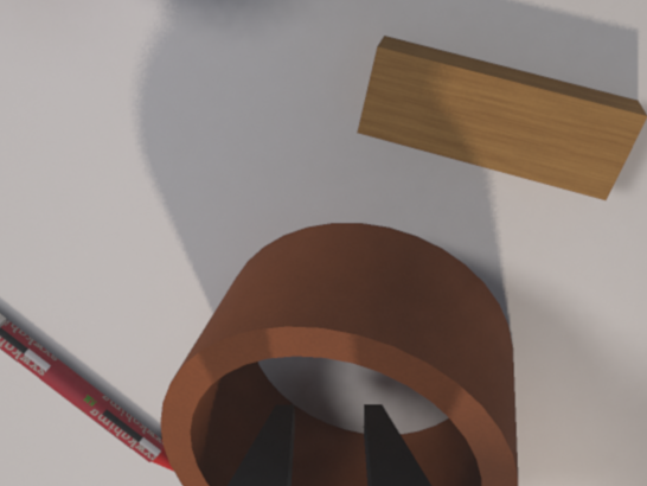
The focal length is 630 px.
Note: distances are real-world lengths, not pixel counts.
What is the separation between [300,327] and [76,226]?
0.101m

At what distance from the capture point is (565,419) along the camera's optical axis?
0.197m

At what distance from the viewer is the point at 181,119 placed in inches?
6.85

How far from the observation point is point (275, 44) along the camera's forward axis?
0.157m

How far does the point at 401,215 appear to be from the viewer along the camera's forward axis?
17.4cm

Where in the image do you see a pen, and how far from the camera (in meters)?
(69,384), 0.233 meters

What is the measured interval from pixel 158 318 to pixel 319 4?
120 mm

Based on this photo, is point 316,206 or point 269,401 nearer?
point 316,206

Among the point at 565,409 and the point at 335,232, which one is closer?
the point at 335,232

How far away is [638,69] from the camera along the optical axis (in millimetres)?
141

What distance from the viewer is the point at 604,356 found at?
18.2 cm

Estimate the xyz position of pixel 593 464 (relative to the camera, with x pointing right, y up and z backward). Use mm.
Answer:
(87, -71, -204)

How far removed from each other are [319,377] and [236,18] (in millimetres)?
118

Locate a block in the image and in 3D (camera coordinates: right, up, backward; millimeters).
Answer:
(499, 117), at (40, 28, -143)

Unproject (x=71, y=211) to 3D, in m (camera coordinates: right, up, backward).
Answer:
(-0.080, 0.010, -0.200)

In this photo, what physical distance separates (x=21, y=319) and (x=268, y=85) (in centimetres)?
13.7

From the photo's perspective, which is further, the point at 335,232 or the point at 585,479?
the point at 585,479

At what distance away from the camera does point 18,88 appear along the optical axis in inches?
7.13

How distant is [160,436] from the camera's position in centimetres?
24.9
